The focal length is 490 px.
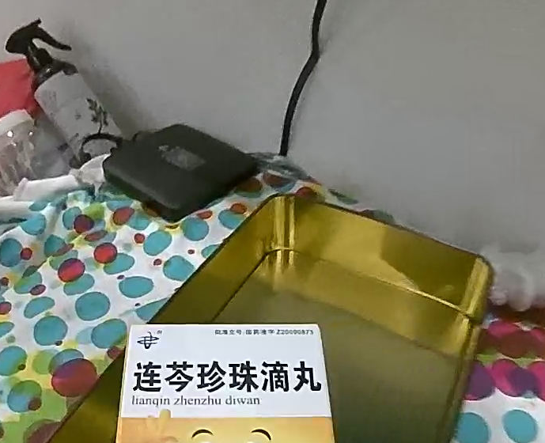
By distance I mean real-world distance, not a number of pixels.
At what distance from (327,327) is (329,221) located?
0.240ft

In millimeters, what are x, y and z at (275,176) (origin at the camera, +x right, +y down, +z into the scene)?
(3, -42, 449)

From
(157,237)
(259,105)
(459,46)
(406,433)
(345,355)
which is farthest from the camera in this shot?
(259,105)

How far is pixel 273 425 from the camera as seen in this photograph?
0.10 meters

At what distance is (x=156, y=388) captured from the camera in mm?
107

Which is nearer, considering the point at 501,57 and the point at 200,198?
the point at 501,57

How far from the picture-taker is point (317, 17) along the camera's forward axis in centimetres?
34.7

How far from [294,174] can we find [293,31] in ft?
0.44

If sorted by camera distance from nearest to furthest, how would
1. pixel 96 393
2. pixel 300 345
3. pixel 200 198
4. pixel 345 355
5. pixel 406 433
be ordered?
1. pixel 300 345
2. pixel 96 393
3. pixel 406 433
4. pixel 345 355
5. pixel 200 198

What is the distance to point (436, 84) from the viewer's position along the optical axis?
0.34 metres

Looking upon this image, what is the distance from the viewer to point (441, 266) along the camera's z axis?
30.4 cm

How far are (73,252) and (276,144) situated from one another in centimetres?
20.8

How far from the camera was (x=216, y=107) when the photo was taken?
1.541ft

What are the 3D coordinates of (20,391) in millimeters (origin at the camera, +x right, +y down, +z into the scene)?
(-159, 100, 263)

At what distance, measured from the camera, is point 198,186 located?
41.6 cm

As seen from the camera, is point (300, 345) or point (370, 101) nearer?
point (300, 345)

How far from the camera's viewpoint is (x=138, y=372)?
0.362 ft

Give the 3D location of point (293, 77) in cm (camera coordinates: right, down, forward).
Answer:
(2.0, -12.6, 41.0)

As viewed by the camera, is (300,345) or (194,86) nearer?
(300,345)

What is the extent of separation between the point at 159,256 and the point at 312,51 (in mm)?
206

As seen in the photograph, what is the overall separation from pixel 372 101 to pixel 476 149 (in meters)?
0.09

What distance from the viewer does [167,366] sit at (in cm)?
11.2

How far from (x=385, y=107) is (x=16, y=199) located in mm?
332
